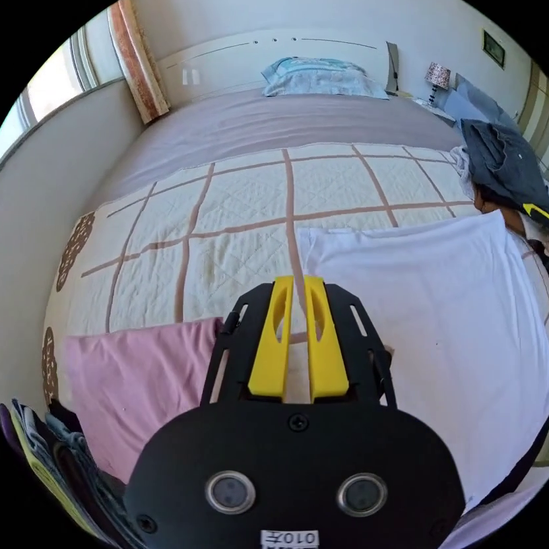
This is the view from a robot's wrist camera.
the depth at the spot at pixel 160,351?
5.6 inches

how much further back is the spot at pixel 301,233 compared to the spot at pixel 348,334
8.5 inches

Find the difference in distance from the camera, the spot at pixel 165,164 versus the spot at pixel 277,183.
6.0 inches

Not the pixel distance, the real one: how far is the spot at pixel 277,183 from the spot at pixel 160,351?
14.0 inches

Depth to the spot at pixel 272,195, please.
13.6 inches

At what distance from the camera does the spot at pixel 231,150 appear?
18.5 inches

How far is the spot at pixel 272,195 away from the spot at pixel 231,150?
10.7 inches

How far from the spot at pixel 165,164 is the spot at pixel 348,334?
28.5 inches

